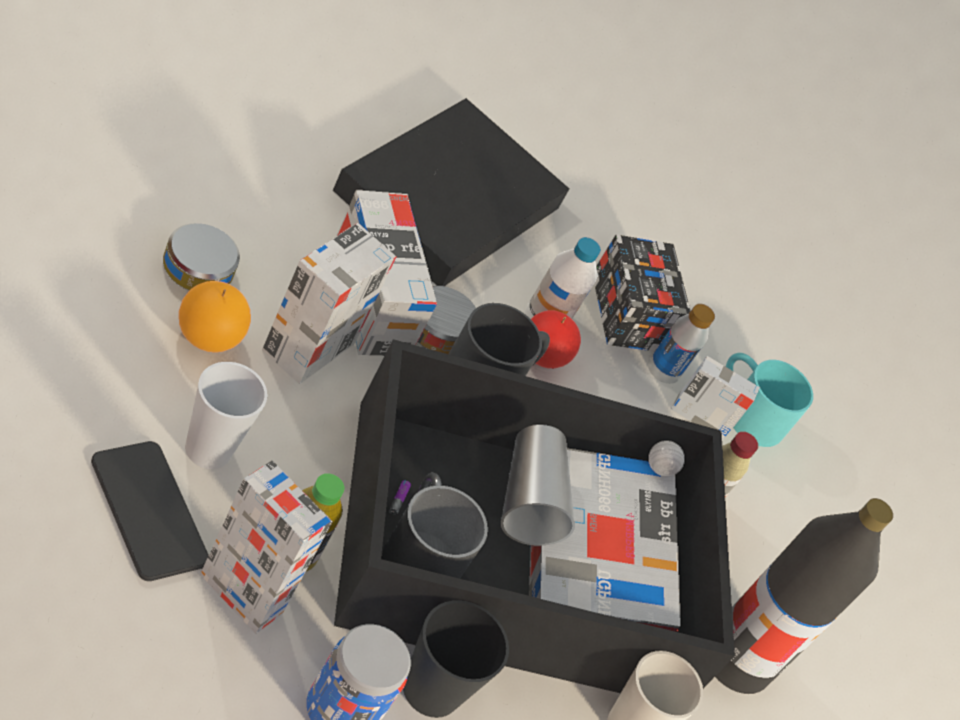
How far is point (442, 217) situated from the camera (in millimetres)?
2145

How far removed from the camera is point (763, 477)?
212.4 cm

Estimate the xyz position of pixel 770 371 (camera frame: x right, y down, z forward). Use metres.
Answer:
(0.367, 0.015, 2.166)

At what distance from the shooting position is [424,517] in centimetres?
185.6

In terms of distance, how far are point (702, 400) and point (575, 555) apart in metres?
0.347

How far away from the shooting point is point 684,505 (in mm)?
1992

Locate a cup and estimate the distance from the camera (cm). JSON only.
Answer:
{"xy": [539, 489], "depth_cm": 180.8}

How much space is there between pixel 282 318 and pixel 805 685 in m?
0.723

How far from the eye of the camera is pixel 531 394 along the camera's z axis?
1925 millimetres

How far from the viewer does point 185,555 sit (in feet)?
5.748

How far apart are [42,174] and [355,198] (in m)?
0.367

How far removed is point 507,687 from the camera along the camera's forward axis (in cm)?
180.2

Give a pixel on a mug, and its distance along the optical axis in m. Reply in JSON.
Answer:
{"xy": [440, 529], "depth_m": 1.869}

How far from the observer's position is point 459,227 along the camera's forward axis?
214.5cm

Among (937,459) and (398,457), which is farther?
(937,459)

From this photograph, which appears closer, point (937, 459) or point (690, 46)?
point (937, 459)

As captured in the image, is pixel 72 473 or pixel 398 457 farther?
pixel 398 457

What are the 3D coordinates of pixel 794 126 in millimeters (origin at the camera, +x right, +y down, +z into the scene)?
(478, -355, 2605)

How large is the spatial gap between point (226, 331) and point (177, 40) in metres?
0.530
